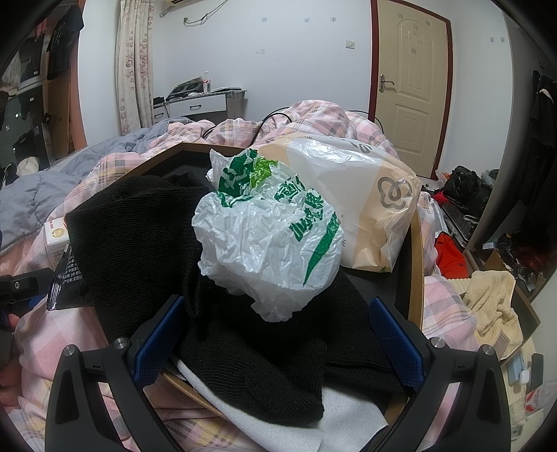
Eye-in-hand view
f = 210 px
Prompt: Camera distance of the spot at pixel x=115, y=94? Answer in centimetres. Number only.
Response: 106.4

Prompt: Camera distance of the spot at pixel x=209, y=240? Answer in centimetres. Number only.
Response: 7.7

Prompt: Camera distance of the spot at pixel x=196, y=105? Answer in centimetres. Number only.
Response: 148.3

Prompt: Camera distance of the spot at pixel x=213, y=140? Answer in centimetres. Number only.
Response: 49.5

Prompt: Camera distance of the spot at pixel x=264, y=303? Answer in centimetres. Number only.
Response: 7.4

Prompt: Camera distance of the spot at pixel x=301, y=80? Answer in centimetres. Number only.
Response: 157.0

